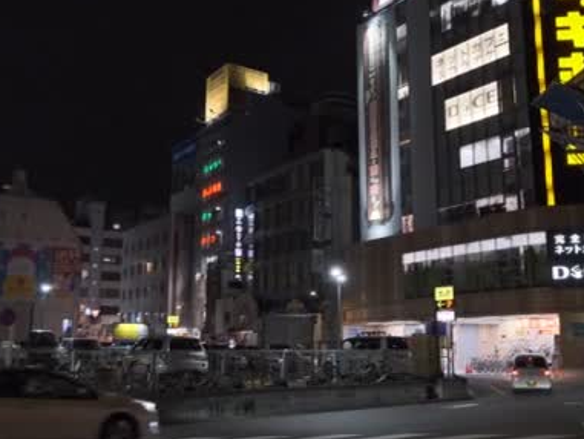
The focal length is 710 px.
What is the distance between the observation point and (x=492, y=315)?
46.1 metres

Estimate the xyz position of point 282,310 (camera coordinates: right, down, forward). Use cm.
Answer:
(-85, 888, 6958)

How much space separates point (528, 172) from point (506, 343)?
1184 centimetres

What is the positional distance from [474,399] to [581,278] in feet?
68.5

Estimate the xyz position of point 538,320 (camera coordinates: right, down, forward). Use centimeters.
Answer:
(1623, 661, 4580)

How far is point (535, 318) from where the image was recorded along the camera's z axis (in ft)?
150

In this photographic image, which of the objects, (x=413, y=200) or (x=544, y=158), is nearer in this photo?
(x=544, y=158)

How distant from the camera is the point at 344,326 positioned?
59482mm

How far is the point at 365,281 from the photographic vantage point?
56949mm

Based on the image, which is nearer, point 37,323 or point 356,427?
point 356,427

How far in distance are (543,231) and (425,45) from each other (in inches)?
771

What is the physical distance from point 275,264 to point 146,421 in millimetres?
60012

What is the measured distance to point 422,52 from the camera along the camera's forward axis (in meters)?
55.9

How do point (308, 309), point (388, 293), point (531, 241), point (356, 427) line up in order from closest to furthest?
1. point (356, 427)
2. point (531, 241)
3. point (388, 293)
4. point (308, 309)

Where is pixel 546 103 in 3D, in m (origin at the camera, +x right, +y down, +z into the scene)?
(7.06, -3.21, 19.30)

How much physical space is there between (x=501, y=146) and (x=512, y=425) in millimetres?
34995

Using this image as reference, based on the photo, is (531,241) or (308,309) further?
(308,309)

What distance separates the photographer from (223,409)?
64.2 feet

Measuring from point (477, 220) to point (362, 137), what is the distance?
15569 mm

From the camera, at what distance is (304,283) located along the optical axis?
68.0 m

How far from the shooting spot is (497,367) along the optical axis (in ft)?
145

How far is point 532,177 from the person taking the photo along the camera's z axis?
1801 inches

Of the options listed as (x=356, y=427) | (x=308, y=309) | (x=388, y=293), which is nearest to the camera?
(x=356, y=427)
